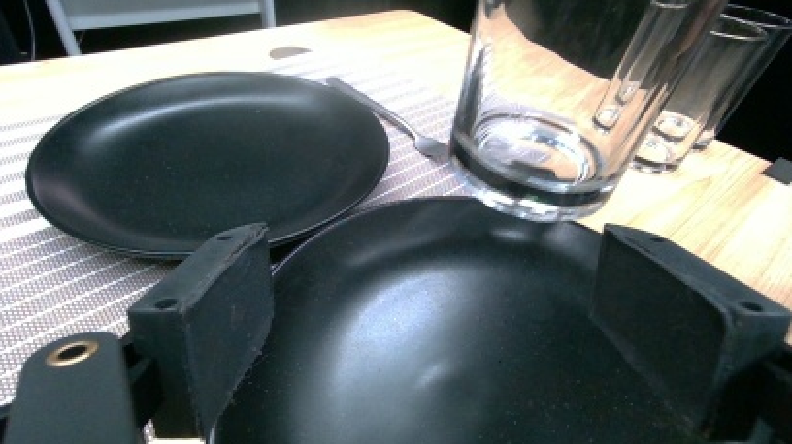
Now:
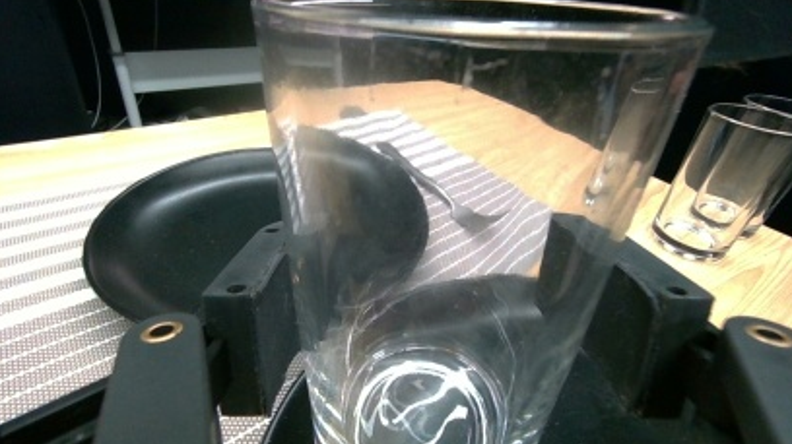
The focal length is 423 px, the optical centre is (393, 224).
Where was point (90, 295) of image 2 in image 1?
[42, 224]
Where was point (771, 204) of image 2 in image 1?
[723, 117]
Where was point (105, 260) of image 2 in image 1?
[53, 190]
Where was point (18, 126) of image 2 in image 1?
out of view
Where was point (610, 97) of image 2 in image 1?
moved
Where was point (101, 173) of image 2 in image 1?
[39, 104]
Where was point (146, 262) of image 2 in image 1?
[98, 190]
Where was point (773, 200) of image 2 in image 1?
[725, 113]
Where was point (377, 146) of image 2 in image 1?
moved
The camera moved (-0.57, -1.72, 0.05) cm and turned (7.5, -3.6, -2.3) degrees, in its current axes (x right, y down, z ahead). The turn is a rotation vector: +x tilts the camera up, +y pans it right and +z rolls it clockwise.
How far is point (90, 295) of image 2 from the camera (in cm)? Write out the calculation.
Match in image 1: (42, 224)
Lens distortion: small
Without the rotation = (42, 224) rotated by (-7.5, 3.6, 2.3) degrees = (82, 265)
Disparity in y = 265 - 295 = -30 px
Pixels from centre = 265 - 224 = 41 px
Depth = (focal length * move down - pixels from centre * move ahead) / disparity = (423 * (-1.72) - 41 * 0.05) / (-30) = (-727.56 - 2.05) / (-30) = -729.61 / (-30) = 24.3 cm
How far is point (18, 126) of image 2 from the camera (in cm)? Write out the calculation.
Match in image 1: out of view, so can't triangulate
Estimated depth ≈ 136.1 cm
